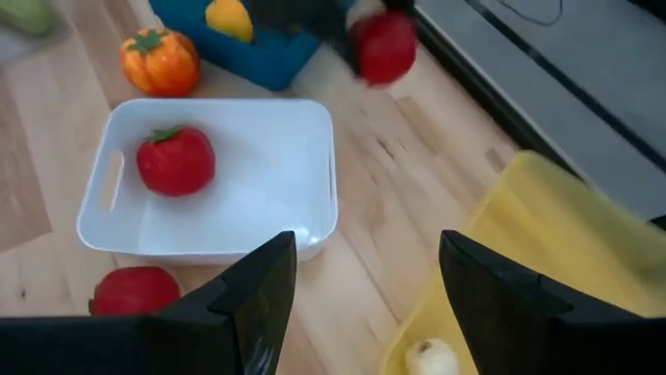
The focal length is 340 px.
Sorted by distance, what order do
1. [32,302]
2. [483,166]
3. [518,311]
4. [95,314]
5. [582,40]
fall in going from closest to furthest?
[518,311]
[95,314]
[32,302]
[483,166]
[582,40]

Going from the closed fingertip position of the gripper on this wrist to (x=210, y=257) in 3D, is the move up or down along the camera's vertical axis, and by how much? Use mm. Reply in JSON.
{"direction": "down", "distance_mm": 40}

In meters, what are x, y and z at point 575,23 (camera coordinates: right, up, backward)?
(1.366, 0.932, -1.900)

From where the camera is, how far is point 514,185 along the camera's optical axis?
0.375 m

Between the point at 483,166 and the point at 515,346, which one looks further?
the point at 483,166

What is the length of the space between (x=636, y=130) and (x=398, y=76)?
185.5 cm

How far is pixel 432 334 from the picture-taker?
1.017 ft

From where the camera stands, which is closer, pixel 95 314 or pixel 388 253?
pixel 95 314

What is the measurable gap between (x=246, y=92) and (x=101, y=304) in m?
0.274

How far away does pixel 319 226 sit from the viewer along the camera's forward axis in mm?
341

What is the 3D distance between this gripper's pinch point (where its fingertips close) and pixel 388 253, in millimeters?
241

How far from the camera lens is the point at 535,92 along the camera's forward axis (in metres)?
1.633

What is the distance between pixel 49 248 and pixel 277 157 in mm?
233

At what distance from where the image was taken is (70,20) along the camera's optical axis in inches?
17.80

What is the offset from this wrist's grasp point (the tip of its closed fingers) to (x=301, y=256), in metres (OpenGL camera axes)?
(-0.040, -0.043, -0.197)

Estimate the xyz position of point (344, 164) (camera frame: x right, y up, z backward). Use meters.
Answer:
(0.012, 0.028, -0.385)

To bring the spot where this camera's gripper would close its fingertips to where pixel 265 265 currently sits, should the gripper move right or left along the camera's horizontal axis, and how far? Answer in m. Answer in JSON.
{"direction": "left", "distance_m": 0.027}

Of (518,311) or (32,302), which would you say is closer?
(518,311)

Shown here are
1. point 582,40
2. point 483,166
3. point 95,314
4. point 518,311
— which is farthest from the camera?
point 582,40

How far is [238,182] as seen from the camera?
359 millimetres

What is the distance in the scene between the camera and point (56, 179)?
0.350m

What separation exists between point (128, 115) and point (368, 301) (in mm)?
277

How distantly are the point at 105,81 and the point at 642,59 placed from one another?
2.440 metres

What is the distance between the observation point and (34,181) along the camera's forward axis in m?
0.347

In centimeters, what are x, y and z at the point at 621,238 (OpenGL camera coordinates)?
(27.8, -4.8, -32.5)

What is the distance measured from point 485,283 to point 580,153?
1.770 m

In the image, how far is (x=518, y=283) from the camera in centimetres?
7.0
